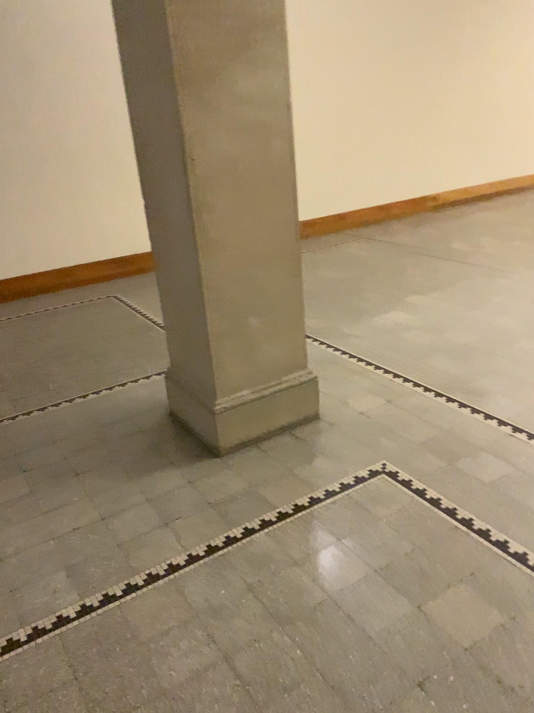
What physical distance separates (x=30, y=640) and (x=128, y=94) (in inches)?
85.8

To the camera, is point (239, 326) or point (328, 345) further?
point (328, 345)

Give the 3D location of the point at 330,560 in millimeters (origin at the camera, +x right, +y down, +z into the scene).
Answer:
(236, 762, 2131)

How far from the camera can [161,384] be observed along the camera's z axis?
368cm

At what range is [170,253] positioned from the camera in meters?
2.70

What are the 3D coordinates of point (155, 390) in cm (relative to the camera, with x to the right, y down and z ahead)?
(-67, 25, 361)

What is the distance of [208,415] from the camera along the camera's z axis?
2811 millimetres

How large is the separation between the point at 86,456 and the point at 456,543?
1774 millimetres

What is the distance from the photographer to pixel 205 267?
2.57 metres

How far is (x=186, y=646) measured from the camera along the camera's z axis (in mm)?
1820

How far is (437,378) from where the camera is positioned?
339cm

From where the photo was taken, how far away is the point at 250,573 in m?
2.10

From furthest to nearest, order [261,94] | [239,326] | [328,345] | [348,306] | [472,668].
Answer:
[348,306] → [328,345] → [239,326] → [261,94] → [472,668]

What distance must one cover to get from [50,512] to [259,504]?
0.89m

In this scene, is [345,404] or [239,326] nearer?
[239,326]

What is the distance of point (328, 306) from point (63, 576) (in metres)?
3.13

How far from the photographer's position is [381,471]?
103 inches

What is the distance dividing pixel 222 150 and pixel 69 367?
2.18m

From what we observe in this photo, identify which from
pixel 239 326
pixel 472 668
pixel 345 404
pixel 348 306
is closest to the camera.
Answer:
pixel 472 668

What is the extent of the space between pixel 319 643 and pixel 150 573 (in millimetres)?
674

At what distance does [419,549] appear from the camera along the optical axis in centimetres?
214

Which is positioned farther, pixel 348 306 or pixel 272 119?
pixel 348 306

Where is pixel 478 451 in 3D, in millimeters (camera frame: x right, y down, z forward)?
(972, 468, 2697)
